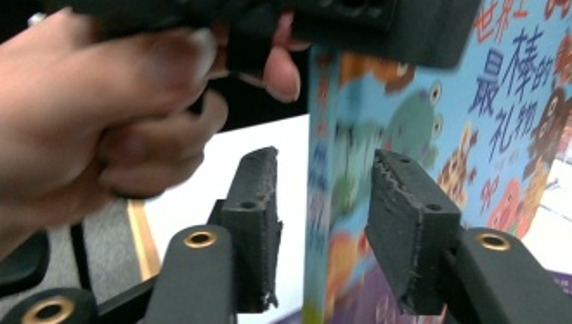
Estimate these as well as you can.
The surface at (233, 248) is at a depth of 7 cm.
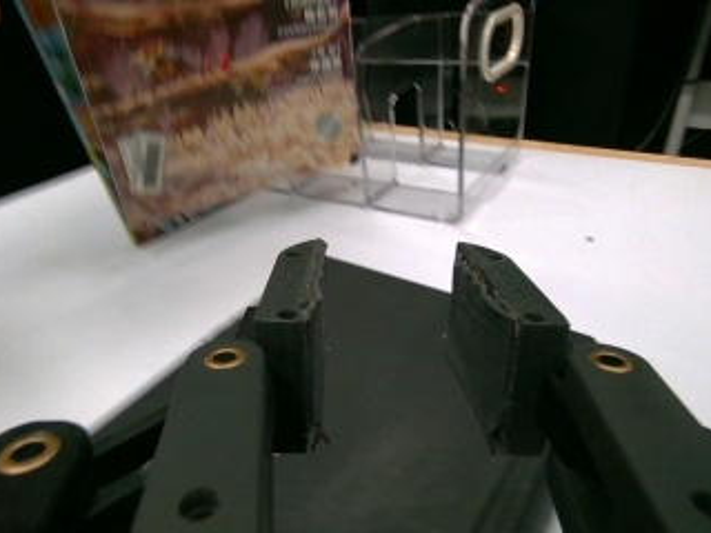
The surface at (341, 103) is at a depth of 40 cm.
